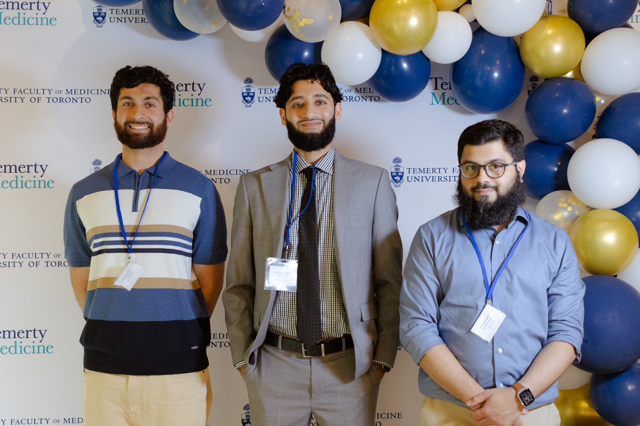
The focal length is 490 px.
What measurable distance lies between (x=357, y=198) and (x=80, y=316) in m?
1.88

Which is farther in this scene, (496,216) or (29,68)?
(29,68)

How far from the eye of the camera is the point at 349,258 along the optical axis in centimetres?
194

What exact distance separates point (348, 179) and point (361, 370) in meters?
0.77

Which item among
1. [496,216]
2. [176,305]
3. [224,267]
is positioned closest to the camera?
[496,216]

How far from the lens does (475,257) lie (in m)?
1.73

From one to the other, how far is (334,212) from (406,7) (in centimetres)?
100

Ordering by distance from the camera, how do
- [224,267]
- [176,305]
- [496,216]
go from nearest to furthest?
[496,216], [176,305], [224,267]

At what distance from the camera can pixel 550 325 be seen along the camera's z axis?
1.71 m

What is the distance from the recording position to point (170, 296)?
2.03 metres

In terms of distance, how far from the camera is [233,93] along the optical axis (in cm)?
284

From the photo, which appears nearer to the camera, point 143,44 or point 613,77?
point 613,77

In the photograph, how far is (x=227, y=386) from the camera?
9.30 feet

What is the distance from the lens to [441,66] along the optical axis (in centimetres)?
274

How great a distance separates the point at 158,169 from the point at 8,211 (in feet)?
4.36

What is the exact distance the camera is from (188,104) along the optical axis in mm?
2843

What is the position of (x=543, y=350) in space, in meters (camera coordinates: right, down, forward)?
(0.77, 0.48, 1.67)

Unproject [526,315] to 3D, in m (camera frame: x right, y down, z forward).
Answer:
(0.71, 0.35, 1.67)

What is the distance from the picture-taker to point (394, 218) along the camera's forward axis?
81.2 inches

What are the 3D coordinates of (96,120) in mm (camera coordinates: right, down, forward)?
(-1291, -537, 2839)

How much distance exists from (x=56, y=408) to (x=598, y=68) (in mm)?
3420

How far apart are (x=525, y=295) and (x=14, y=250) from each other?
2.72 meters

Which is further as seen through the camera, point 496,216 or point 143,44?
point 143,44
